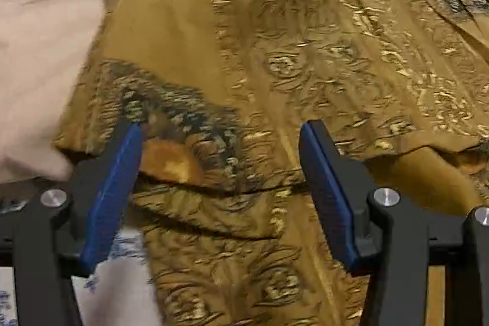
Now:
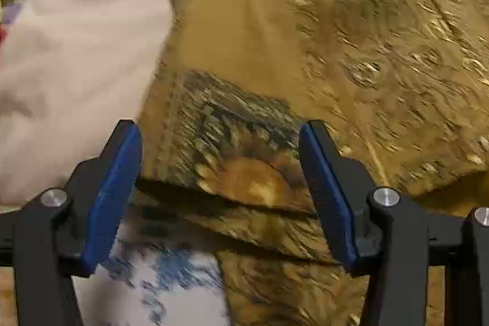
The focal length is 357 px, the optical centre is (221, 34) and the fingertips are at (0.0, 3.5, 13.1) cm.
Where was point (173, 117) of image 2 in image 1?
[98, 102]
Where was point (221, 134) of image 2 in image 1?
[140, 117]
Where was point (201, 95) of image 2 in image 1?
[123, 83]
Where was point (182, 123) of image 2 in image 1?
[106, 106]
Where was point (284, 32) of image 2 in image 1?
[202, 28]
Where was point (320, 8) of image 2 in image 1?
[237, 7]
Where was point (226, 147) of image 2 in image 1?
[145, 129]
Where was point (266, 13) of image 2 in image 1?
[186, 12]
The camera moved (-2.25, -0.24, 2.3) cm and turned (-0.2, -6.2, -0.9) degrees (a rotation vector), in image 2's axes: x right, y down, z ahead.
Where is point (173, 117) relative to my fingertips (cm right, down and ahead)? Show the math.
Match in image 1: (98, 102)
Lens distortion: too large to triangulate
Depth ≈ 14.4 cm
Right of the camera ≈ -2.0 cm
Down from the camera ≈ 3.5 cm
Offset = (right, down, depth) - fingertips = (-2.0, 3.5, 14.4) - (0.0, 3.5, 13.1) = (-2.0, 0.0, 1.3) cm
Between the fingers? maybe
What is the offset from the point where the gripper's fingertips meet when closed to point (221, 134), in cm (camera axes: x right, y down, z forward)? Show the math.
Match in image 1: (140, 117)
Lens distortion: too large to triangulate
Depth ≈ 14.3 cm
Right of the camera = (x - centre x) * depth / focal length = (221 - 221) * 14.3 / 357 = 0.0 cm
Down from the camera = (y - centre y) * depth / focal length = (134 - 34) * 14.3 / 357 = 4.0 cm
Offset = (right, down, depth) - fingertips = (0.0, 4.0, 14.3) - (0.0, 3.5, 13.1) = (0.0, 0.5, 1.2) cm
Between the fingers? maybe
